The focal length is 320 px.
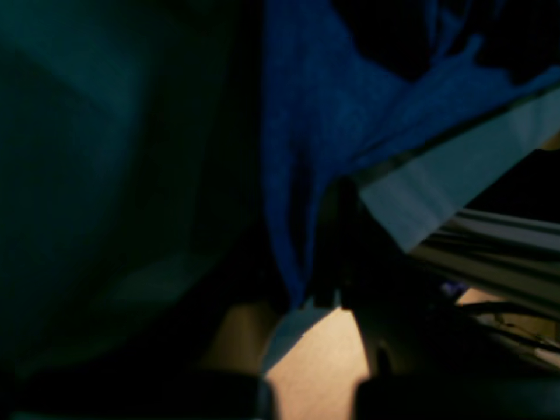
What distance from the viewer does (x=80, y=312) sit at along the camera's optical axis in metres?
0.103

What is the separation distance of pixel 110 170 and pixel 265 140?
0.155 feet

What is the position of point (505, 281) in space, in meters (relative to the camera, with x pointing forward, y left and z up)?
(0.267, -0.208, -0.066)

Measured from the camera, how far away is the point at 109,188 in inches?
3.94

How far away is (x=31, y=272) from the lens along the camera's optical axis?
0.314ft

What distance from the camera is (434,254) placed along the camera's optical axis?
32.0 centimetres

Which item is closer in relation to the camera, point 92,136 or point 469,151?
point 92,136

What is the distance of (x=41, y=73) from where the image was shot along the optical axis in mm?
88

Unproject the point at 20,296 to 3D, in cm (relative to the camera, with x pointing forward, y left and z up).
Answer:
(9.5, 7.1, -2.4)

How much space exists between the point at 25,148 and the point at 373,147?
4.54 inches

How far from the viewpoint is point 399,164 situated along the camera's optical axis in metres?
0.156

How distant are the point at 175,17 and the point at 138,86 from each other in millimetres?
23

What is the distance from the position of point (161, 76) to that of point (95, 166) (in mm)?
33

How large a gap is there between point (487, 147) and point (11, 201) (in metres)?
0.231

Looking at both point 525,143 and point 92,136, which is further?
point 525,143

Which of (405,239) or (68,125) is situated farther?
(405,239)

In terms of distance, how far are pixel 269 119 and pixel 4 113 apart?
69 millimetres

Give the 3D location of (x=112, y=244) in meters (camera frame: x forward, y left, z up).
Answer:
(0.104, 0.050, -0.011)

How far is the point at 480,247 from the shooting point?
0.279 metres

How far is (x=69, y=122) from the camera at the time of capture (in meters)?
0.093

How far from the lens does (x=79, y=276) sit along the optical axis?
0.101 meters
